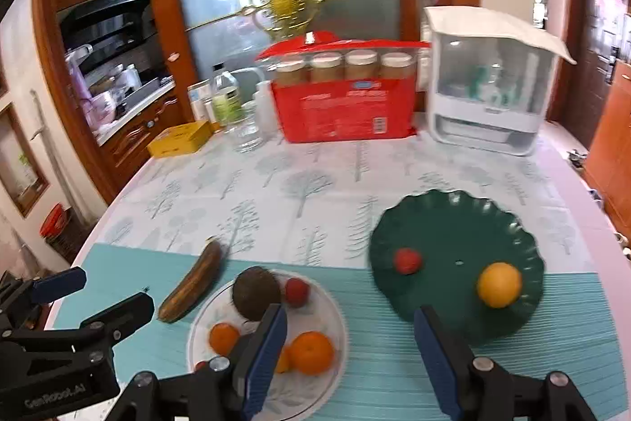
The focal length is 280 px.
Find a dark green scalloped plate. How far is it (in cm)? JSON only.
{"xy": [460, 233], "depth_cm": 36.8}
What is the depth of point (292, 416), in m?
0.23
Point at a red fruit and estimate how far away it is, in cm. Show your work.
Location: (407, 260)
Edge pixels: (393, 261), (421, 261)
Apparent size = 421 - 393 = 28 px
Real size ≈ 3.4 cm
Depth = focal length · real size / apparent size = 280 · 3.4 / 28 = 34.0 cm
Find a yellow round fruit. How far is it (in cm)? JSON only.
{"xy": [500, 280], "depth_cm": 27.1}
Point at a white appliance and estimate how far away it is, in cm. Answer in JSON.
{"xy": [493, 63], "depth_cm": 39.5}
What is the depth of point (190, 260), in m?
0.38
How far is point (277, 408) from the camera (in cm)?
24.1
